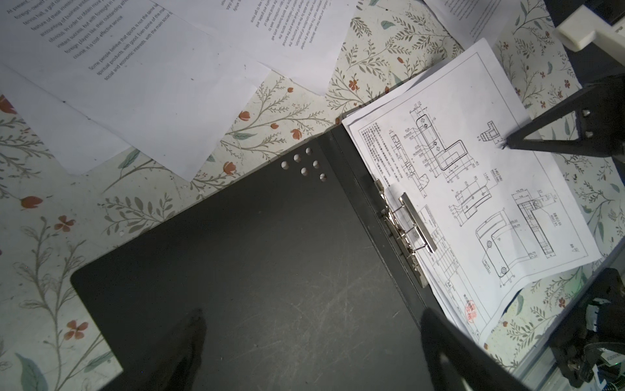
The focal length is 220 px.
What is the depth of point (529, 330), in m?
0.303
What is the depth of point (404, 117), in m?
0.277
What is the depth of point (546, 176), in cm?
32.9
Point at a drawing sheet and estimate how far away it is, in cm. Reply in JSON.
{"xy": [491, 197], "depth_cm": 30.8}
